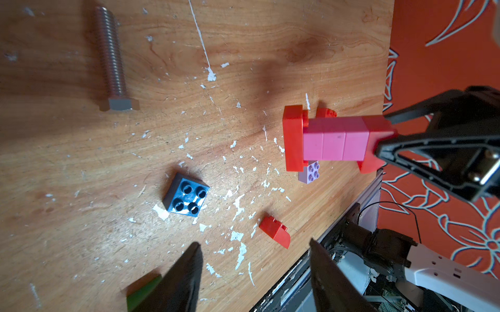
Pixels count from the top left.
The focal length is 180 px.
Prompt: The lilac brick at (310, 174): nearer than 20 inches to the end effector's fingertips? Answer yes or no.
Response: yes

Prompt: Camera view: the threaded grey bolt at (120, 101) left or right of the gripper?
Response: left

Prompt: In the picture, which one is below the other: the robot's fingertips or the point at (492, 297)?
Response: the point at (492, 297)

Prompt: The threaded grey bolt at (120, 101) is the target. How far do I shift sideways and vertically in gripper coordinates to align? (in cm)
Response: 9.3 centimetres to the left, then 6.2 centimetres up

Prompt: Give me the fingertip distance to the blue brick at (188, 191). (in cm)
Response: 9.5 centimetres

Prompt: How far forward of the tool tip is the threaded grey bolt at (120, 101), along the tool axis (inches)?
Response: 2.5 inches

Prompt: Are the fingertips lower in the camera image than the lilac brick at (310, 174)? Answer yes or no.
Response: yes

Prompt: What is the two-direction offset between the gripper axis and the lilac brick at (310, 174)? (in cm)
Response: 9.9 centimetres to the right, then 8.2 centimetres down

